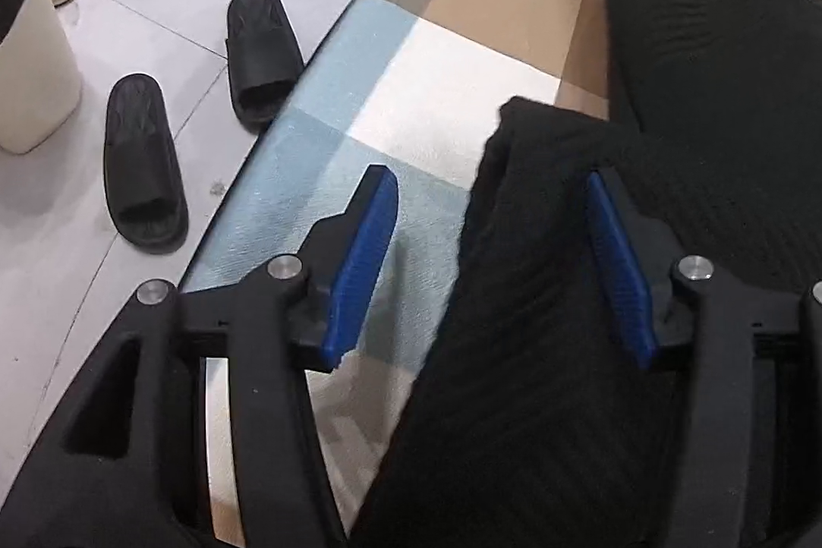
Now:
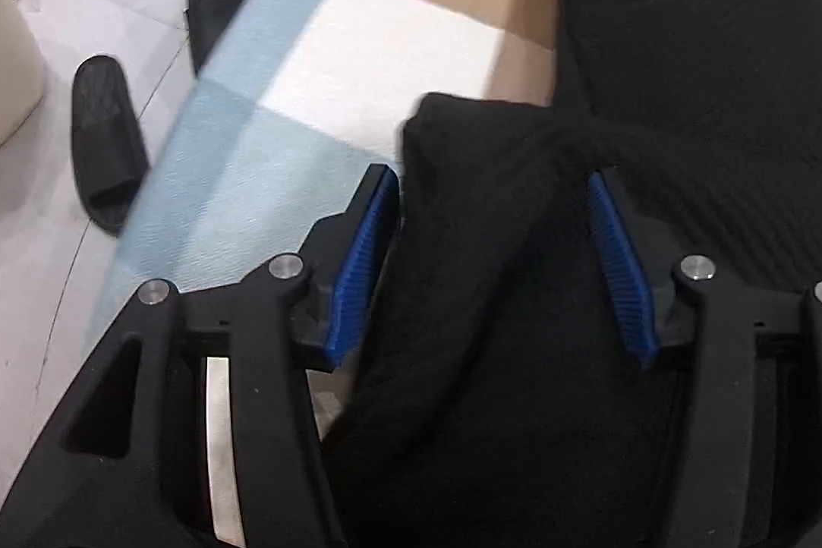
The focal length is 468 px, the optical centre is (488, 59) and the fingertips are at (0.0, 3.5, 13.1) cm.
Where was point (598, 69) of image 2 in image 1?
[646, 118]
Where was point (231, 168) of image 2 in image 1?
[318, 192]
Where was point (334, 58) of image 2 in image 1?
[413, 97]
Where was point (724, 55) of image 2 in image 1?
[752, 106]
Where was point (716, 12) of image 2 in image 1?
[745, 67]
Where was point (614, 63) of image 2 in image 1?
[658, 112]
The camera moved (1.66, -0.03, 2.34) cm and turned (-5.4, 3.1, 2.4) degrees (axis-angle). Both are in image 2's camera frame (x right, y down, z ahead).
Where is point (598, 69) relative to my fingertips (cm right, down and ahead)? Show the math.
Match in image 1: (646, 118)
Lens distortion: too large to triangulate
Depth ≈ 19.0 cm
Right of the camera = (x − centre x) × depth ÷ focal length = (598 − 488) × 19.0 ÷ 468 = 4.5 cm
Down from the camera = (y − centre y) × depth ÷ focal length = (69 − 59) × 19.0 ÷ 468 = 0.4 cm
Offset = (right, down, depth) − fingertips = (4.5, 0.4, 19.0) − (0.0, 3.5, 13.1) = (4.5, -3.1, 5.9) cm
If I closed now, would that point be between the fingertips? no
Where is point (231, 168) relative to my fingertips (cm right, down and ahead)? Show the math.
Match in image 1: (318, 192)
Lens distortion: too large to triangulate
Depth ≈ 13.6 cm
Right of the camera ≈ -8.6 cm
Down from the camera ≈ 3.7 cm
Offset = (right, down, depth) − fingertips = (-8.6, 3.7, 13.6) − (0.0, 3.5, 13.1) = (-8.6, 0.2, 0.5) cm
If I closed now, would that point be between the fingertips? no
